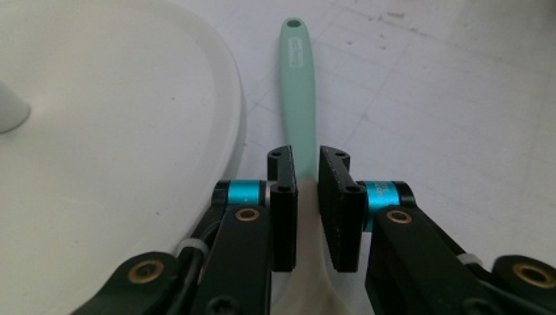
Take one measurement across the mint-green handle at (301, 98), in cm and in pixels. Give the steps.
True size ~ 1.6 cm
Endpoints: (280, 99), (315, 98)
Size in the image = sqrt((315 - 280)**2 + (99 - 98)**2) = 35 px
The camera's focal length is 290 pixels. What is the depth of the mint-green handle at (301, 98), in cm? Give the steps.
Distance from the camera = focal length * true size / size in the image = 290 * 1.6 / 35 = 13.3 cm
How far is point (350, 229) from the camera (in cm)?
7.4
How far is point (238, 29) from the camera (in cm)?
17.9
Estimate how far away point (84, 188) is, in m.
0.109
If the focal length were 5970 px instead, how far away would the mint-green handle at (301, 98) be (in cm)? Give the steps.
Distance from the camera = focal length * true size / size in the image = 5970 * 1.6 / 35 = 272.9 cm
